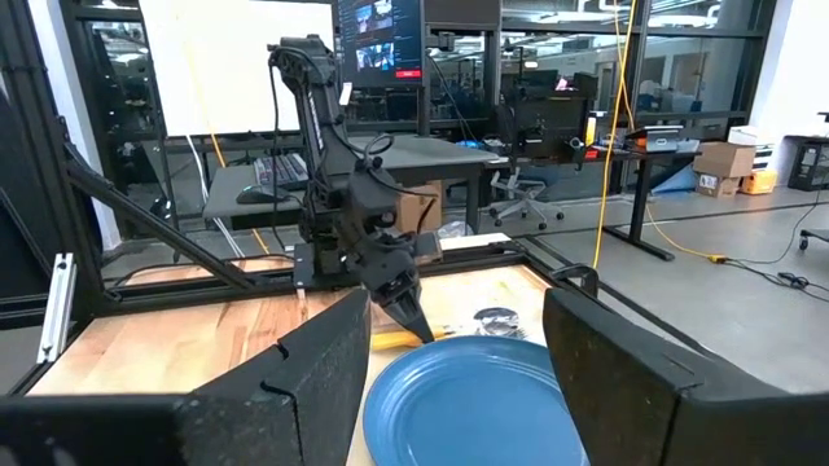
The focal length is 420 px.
Input: What's the fingertip-to-target distance if the target is the glossy plate seen at [468, 408]? Tell me briefly.
Output: 37.7 cm from the fingertips.
